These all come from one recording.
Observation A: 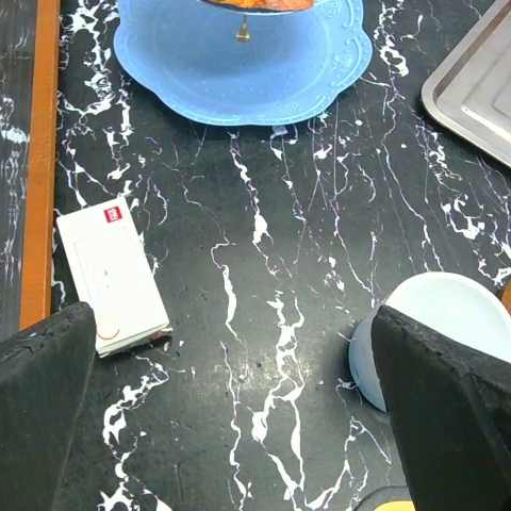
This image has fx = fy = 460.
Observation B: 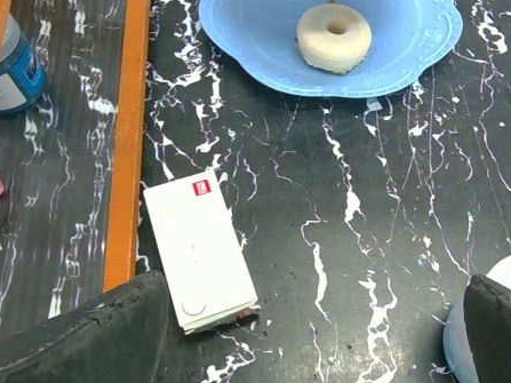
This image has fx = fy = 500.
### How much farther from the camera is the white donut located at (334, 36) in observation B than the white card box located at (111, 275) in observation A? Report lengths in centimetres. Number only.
10.9

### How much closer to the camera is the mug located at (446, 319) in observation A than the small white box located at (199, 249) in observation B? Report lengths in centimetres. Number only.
5.8

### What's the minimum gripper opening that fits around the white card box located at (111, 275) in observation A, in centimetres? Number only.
5.4

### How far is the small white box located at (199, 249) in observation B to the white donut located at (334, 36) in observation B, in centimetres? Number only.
23.3

